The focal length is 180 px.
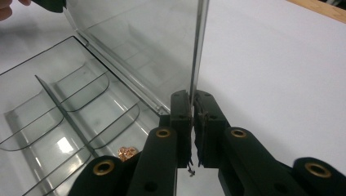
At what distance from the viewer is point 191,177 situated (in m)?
0.16

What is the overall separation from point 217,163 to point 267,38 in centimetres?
24.2

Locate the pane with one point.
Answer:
(143, 45)

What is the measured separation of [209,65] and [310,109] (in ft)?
0.40

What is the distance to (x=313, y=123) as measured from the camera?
184 millimetres

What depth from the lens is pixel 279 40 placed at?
254 millimetres

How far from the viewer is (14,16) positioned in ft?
1.03

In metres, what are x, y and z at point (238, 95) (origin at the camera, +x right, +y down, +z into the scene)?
(0.076, -0.002, 0.205)

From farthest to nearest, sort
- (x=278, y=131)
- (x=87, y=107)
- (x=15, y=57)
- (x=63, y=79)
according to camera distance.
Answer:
(x=15, y=57)
(x=63, y=79)
(x=87, y=107)
(x=278, y=131)

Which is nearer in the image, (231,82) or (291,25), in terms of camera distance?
(231,82)

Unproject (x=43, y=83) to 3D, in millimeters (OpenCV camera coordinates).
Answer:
(-159, -17, 217)

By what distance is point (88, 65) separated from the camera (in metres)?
0.24

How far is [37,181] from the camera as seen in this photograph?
0.535 feet

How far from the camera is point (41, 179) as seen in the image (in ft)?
0.54

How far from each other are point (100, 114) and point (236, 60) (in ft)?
0.60

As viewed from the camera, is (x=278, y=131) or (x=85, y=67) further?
(x=85, y=67)

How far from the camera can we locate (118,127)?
0.19m

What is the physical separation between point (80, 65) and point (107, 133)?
11.6cm
